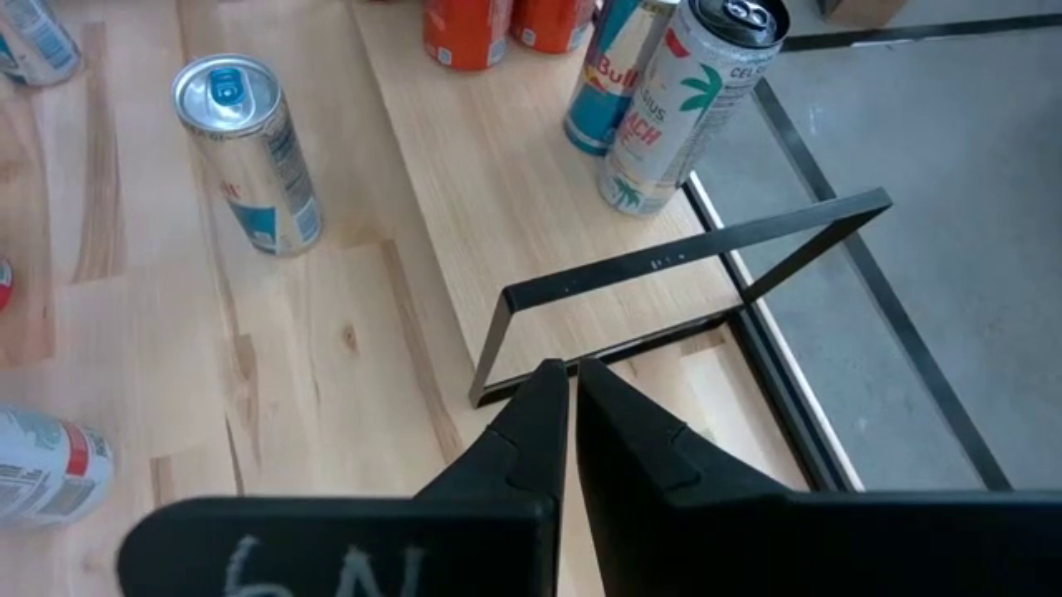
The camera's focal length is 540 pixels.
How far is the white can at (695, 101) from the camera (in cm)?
30.1
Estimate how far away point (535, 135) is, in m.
0.409
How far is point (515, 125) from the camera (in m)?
0.410
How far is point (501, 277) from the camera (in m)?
0.357
